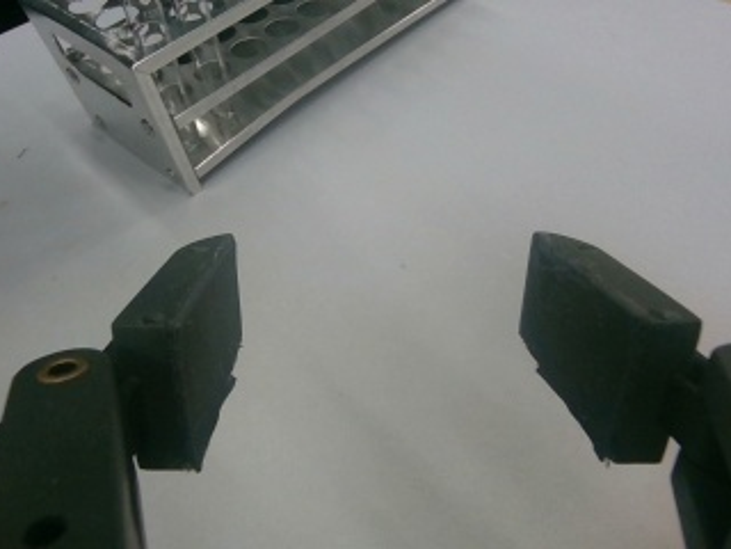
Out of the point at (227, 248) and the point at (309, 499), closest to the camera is the point at (227, 248).
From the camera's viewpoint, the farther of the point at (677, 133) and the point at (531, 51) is the point at (531, 51).
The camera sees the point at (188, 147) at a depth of nine inches.
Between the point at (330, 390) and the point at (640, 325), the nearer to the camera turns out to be the point at (640, 325).
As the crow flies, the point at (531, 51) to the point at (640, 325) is eleven inches.
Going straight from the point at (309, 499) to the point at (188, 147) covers seven inches.
